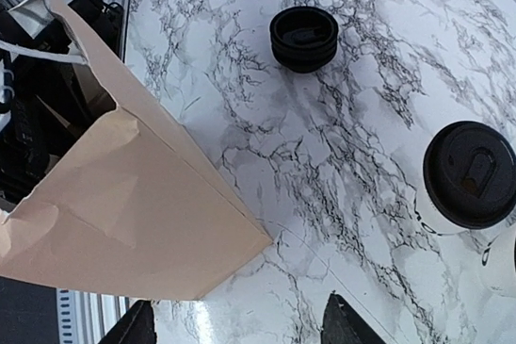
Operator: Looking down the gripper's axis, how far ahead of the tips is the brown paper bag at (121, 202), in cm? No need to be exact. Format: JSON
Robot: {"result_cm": 6}
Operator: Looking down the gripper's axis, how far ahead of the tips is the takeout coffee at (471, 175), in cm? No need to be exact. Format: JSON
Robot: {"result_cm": 11}
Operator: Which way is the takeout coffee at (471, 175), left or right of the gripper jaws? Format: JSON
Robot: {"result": "right"}
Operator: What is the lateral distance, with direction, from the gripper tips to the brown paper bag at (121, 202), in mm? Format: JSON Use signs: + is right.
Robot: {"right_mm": -54}
